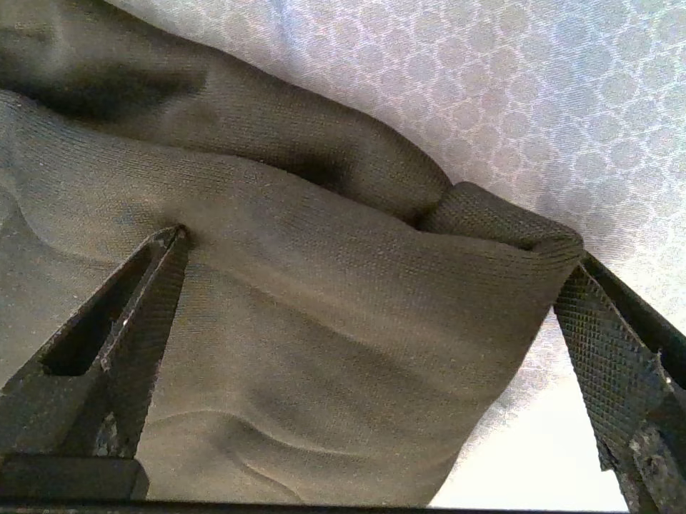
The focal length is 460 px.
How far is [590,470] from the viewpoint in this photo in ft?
0.514

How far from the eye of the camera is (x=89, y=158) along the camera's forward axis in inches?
4.40

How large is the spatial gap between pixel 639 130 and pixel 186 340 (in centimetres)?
13.1

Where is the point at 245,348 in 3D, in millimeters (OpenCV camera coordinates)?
(-28, 27, 133)

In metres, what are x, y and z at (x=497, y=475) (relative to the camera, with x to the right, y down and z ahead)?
(0.056, 0.079, 0.167)

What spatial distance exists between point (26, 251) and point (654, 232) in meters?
0.178

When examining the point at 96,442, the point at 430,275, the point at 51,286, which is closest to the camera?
the point at 96,442

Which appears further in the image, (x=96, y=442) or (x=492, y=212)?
(x=492, y=212)

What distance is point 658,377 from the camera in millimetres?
74

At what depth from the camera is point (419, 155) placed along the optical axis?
0.382ft

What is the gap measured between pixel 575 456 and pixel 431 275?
0.341 ft

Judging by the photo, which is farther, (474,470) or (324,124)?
(474,470)

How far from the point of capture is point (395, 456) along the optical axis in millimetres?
127

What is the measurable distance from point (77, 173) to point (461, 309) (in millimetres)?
98

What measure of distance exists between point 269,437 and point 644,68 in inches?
5.53

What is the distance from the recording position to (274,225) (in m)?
0.103

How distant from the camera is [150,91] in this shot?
12.2cm

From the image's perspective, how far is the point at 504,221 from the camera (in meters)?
0.100

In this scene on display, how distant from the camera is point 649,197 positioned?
0.115 m

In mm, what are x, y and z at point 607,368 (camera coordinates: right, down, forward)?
(50, 21, 88)

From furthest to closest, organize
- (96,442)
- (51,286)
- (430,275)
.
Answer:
(51,286)
(430,275)
(96,442)

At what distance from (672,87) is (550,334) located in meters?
0.070

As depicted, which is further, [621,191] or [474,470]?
[474,470]
